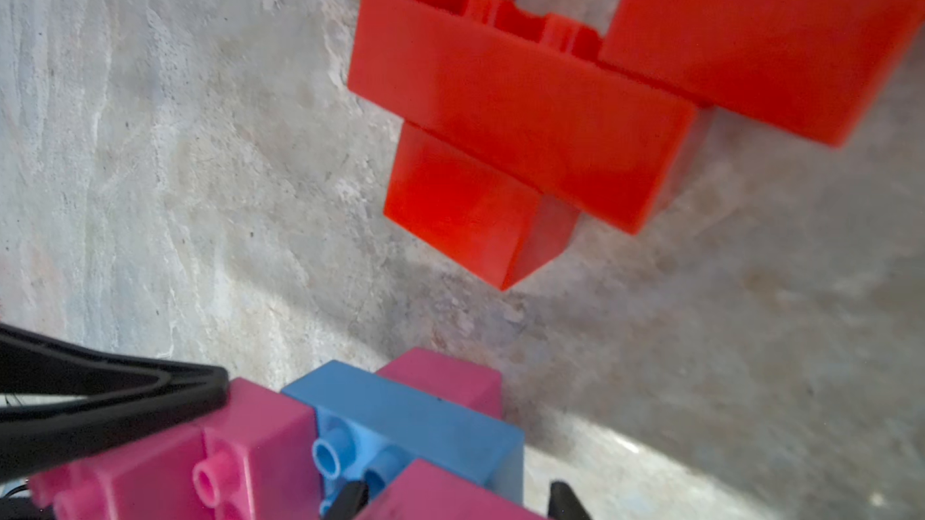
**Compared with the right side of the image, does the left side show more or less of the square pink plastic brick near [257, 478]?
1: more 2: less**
1

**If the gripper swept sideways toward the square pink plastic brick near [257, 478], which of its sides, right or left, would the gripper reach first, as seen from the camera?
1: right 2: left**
1

